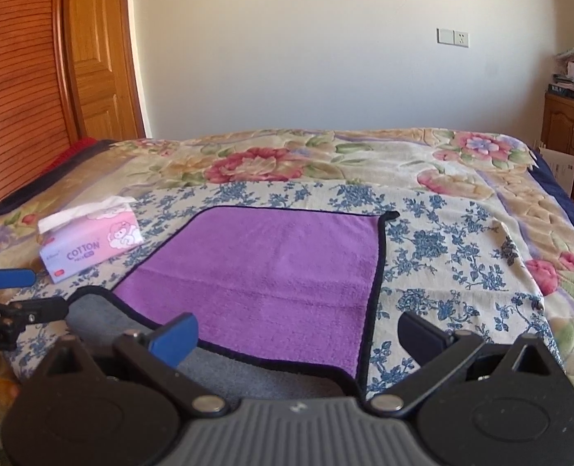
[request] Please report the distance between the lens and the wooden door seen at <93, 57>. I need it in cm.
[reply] The depth is 126.9cm.
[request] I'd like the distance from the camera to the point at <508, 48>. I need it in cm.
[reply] 102.9cm, roughly.
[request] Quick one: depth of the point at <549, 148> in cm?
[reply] About 109.9cm from the camera.
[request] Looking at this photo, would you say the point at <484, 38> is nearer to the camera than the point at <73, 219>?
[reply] No.
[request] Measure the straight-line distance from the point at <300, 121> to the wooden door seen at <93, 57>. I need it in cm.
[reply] I'd say 131.0cm.
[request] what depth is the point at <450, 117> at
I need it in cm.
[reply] The camera is 134.0cm from the point at <450, 117>.
